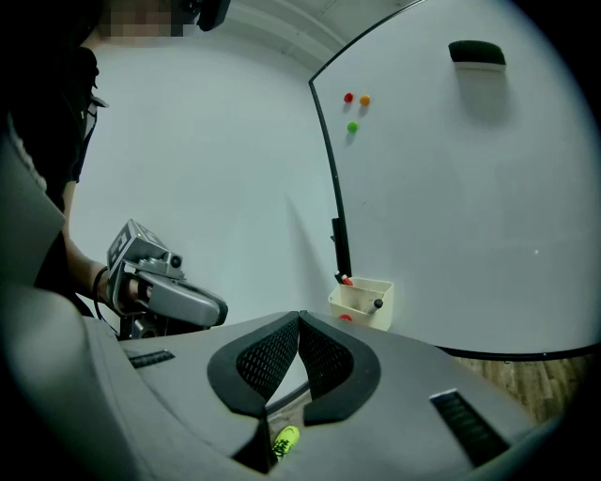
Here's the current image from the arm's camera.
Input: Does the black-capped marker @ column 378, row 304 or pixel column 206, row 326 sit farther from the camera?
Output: the black-capped marker @ column 378, row 304
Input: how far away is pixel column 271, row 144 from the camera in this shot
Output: 77.0cm
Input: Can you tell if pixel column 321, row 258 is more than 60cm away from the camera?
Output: yes
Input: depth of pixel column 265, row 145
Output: 74.5cm
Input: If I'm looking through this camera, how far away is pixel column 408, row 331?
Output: 23.9cm
